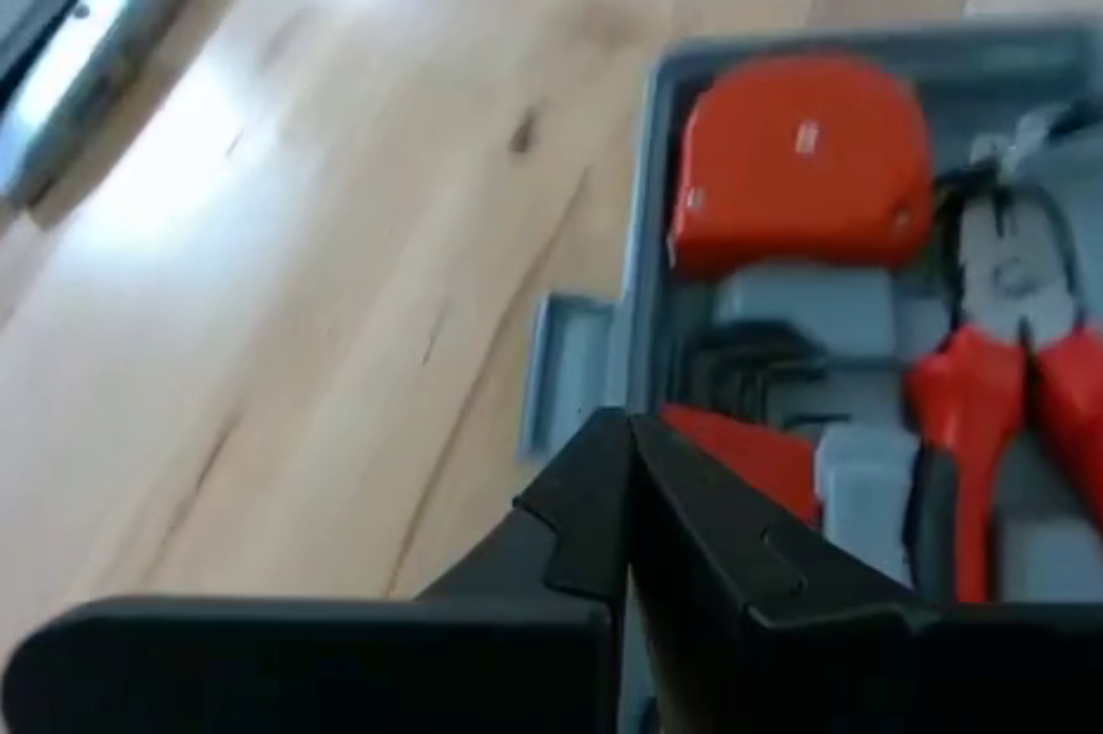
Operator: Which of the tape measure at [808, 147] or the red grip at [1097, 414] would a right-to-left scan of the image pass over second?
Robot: the tape measure
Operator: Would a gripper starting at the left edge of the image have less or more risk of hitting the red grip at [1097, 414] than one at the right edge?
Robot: less
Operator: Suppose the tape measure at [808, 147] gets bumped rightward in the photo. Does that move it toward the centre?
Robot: no
